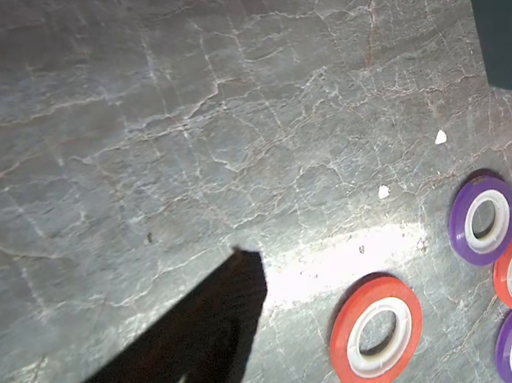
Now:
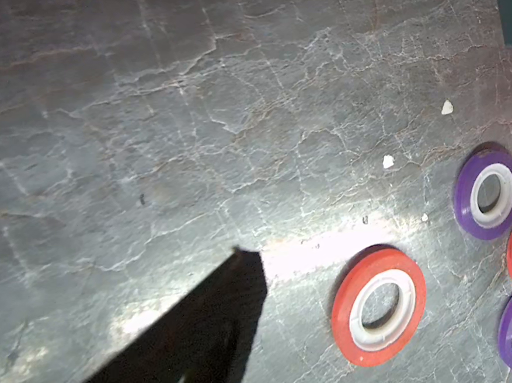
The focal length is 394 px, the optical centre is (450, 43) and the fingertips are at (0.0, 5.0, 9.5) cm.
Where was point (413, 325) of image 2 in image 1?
[409, 351]
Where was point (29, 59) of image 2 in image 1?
[47, 112]
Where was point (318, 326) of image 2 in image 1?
[317, 354]
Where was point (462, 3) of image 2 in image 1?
[454, 36]
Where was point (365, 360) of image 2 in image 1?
out of view
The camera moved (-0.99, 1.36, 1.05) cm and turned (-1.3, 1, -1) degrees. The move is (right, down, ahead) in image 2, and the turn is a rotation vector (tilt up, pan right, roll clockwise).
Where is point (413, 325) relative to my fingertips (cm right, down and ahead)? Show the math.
Same point in image 1: (409, 351)
Lens distortion: small
Corrected for the turn = (409, 351) rotated by (1.3, -1, 1) degrees = (398, 337)
Disparity in x = 398 - 413 = -15 px
Pixels from centre = 398 - 450 = -52 px
Depth = (focal length * move right - pixels from centre * move ahead) / disparity = (394 * (-0.99) - (-52) * 1.05) / (-15) = (-390.06 - (-54.6)) / (-15) = -335.46 / (-15) = 22.4 cm
Right of the camera ≈ -2.1 cm
Down from the camera ≈ 15.1 cm
Offset = (right, down, depth) - fingertips = (-2.1, 15.1, 22.4) - (0.0, 5.0, 9.5) = (-2.1, 10.1, 12.9) cm
Would closing now pinch that exact spot? no
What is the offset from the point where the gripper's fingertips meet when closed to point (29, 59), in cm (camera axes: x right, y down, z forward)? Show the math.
Same point in image 1: (47, 112)
Lens distortion: small, but non-square pixels can throw off triangulation
Depth by eye ≈ 14.3 cm
Right of the camera = (x - centre x) * depth / focal length = (29 - 450) * 14.3 / 394 = -15.3 cm
Down from the camera = (y - centre y) * depth / focal length = (59 - 43) * 14.3 / 394 = 0.6 cm
Offset = (right, down, depth) - fingertips = (-15.3, 0.6, 14.3) - (0.0, 5.0, 9.5) = (-15.3, -4.4, 4.8) cm
Would closing now pinch that exact spot? no
